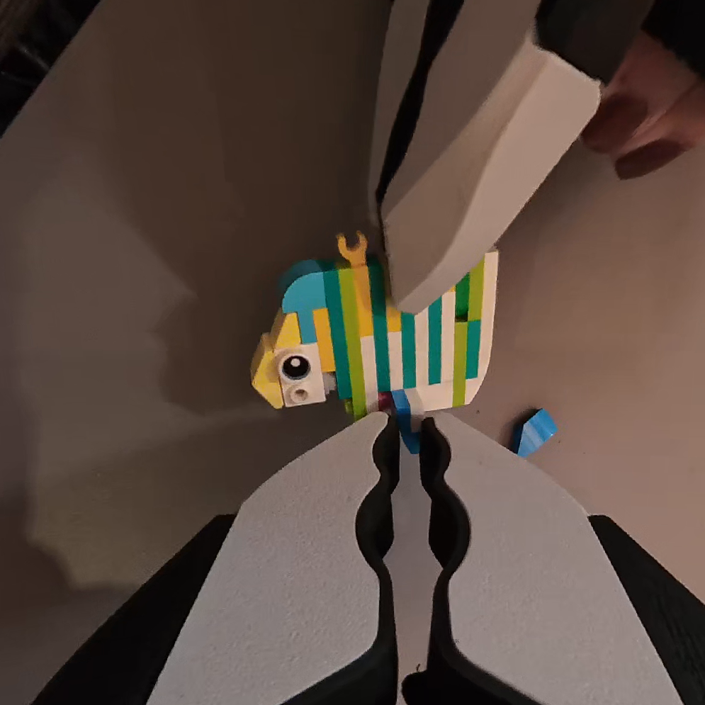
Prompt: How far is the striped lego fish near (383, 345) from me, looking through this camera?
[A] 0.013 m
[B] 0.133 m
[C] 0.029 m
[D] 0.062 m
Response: B

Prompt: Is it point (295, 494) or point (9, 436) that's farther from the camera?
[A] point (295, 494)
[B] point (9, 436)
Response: B

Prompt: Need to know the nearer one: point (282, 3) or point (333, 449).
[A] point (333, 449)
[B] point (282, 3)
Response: A

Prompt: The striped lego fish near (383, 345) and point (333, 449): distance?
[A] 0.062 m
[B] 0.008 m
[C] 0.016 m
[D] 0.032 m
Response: D

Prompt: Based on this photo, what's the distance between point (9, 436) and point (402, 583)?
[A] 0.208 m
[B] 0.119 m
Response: B

